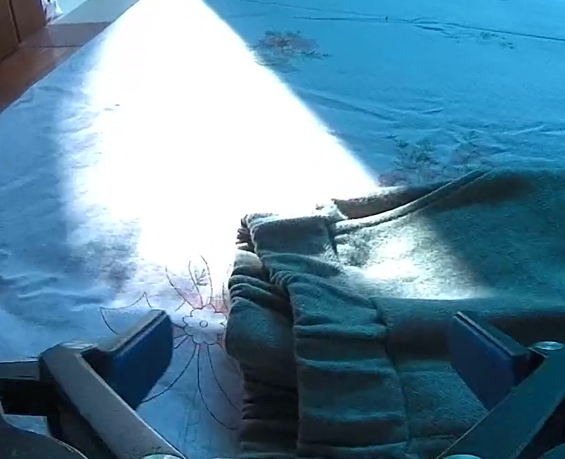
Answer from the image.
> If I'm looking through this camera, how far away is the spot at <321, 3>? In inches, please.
About 24.1 inches
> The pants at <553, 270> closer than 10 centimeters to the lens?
No
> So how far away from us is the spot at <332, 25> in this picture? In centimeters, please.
About 55.9 centimeters
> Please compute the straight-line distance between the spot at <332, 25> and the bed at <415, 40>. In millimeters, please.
About 98 millimeters
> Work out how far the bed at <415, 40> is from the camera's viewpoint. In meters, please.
About 0.529 meters
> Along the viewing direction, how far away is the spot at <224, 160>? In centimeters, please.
About 37.5 centimeters
